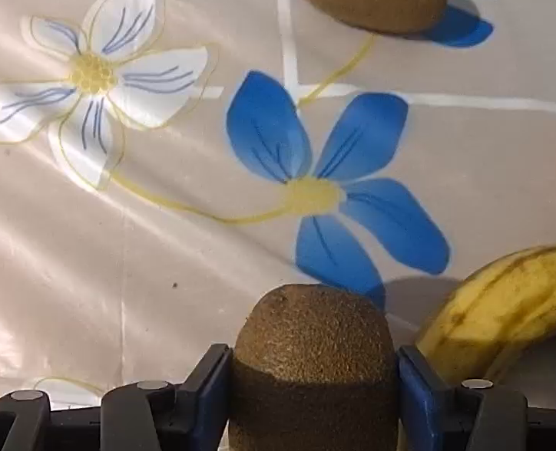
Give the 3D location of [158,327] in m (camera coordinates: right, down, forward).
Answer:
(-0.043, 0.036, 0.200)

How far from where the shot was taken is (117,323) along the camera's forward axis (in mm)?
199

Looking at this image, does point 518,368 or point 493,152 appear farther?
point 493,152

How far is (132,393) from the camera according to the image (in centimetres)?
10.2

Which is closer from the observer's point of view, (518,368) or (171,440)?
(171,440)

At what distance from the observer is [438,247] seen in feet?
0.722

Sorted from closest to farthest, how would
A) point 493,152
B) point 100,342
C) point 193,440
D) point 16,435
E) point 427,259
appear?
point 16,435, point 193,440, point 100,342, point 427,259, point 493,152

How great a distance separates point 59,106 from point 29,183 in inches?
1.43

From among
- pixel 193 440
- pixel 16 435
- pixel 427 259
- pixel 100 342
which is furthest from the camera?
pixel 427 259

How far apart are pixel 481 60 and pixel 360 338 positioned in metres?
0.182

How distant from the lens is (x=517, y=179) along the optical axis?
235 millimetres

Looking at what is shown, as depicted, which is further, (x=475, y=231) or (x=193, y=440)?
(x=475, y=231)

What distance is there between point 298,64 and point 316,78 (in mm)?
11

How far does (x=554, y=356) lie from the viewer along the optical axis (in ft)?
0.674

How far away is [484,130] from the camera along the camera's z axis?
24.2 cm

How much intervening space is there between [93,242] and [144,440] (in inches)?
5.37

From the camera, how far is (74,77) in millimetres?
233

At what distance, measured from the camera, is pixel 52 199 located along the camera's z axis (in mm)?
213

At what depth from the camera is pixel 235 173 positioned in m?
0.224

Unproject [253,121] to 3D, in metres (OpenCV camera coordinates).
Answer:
(-0.010, -0.042, 0.233)

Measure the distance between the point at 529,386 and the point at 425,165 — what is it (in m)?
0.100

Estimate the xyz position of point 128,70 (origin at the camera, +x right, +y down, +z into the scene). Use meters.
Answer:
(-0.065, -0.066, 0.237)

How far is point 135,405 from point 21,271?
0.129 meters
